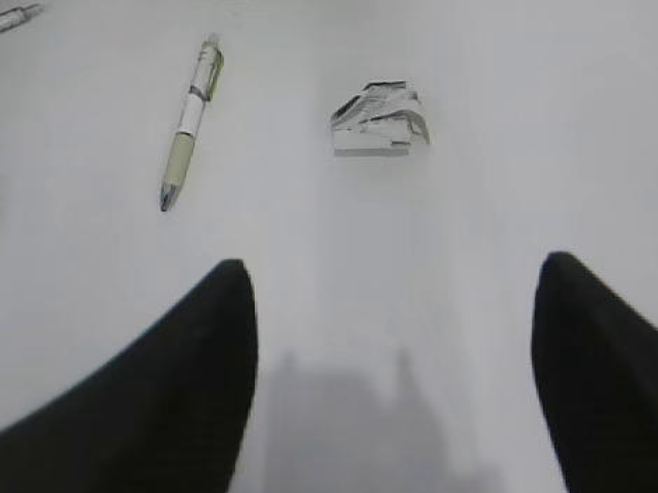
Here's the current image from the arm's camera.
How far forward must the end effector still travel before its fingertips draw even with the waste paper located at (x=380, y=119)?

299 mm ahead.

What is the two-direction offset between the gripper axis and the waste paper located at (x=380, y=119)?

It's 7 mm to the left and 78 mm down.

